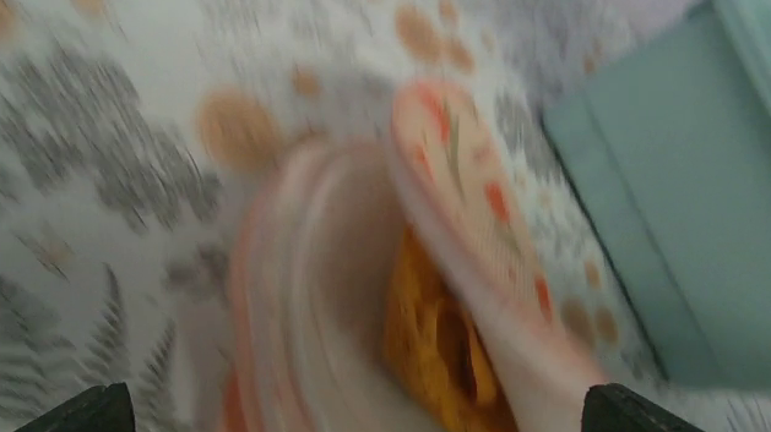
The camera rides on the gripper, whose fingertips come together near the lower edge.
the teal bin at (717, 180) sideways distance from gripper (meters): right 0.229
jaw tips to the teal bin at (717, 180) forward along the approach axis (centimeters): 24.3
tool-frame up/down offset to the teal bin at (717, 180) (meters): down 0.045
